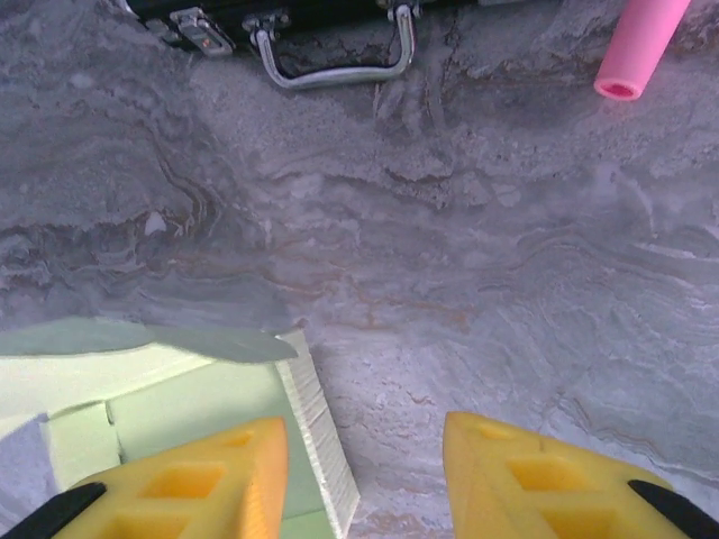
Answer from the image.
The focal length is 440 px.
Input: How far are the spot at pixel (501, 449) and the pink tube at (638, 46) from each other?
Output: About 0.209 m.
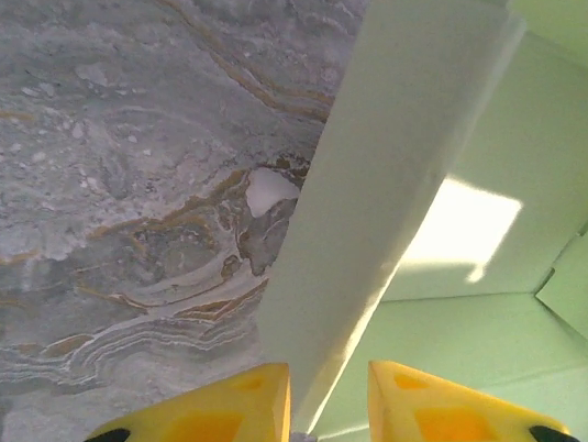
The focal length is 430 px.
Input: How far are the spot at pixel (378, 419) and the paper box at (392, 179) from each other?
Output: About 0.044 m.
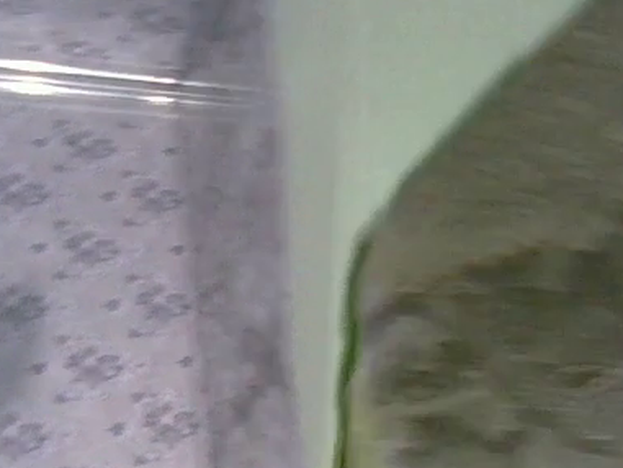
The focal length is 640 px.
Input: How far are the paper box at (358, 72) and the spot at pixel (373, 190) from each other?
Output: About 0.052 m.
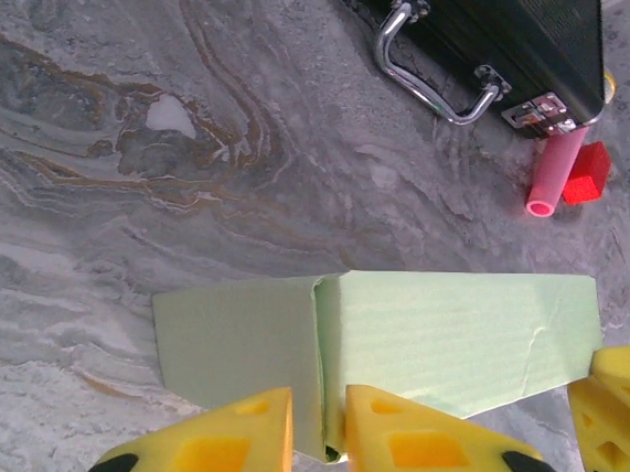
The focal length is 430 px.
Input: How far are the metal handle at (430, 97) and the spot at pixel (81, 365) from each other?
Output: About 0.258 m.
